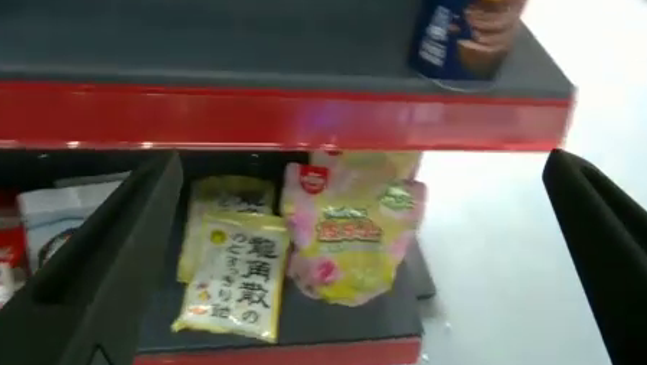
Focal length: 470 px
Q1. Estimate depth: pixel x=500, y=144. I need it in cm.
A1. 34 cm

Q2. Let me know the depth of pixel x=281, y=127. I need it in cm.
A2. 30 cm

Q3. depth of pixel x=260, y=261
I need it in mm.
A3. 681 mm

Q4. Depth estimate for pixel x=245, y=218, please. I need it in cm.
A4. 72 cm

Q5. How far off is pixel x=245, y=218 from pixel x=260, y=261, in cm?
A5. 7 cm

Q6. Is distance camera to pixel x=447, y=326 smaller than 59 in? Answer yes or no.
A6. yes

